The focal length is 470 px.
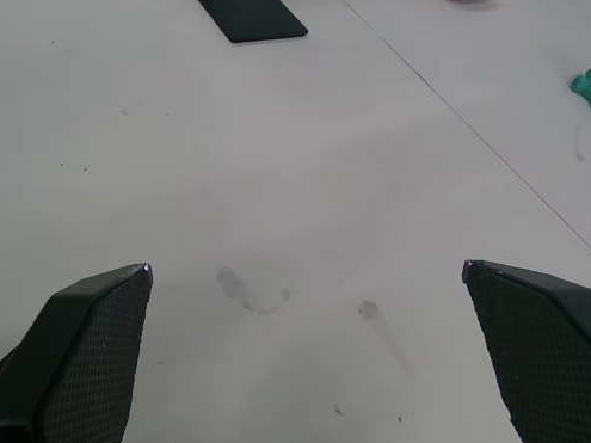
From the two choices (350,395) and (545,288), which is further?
(350,395)

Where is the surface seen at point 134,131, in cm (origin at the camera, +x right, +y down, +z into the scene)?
(-6.9, -3.8, 19.6)

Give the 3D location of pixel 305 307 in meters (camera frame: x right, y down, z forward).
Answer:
(0.003, 0.032, 0.174)

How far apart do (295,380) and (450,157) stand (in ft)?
0.560

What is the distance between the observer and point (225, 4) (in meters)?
0.278

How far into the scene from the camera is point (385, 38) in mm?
328

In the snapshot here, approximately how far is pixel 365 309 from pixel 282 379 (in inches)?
1.84

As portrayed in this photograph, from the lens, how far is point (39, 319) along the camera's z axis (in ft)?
0.219

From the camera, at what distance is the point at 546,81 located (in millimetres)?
377

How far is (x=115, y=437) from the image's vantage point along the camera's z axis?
0.076m

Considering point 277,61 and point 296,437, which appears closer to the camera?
point 296,437

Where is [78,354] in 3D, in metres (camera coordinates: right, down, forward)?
(-0.030, 0.018, 0.063)

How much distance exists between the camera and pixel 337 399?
6.03 inches

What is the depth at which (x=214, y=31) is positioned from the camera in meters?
0.264

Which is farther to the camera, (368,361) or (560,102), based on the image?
(560,102)

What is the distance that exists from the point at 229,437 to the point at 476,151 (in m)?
0.225

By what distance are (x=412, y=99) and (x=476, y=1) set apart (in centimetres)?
20.1

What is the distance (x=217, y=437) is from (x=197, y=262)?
64 mm

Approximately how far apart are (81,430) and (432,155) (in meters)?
0.237

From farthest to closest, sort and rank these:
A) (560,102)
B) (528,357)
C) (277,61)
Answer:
(560,102) → (277,61) → (528,357)

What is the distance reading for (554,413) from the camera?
0.075 meters

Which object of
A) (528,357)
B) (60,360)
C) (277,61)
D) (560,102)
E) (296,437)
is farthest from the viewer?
(560,102)

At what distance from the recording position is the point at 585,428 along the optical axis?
68 millimetres
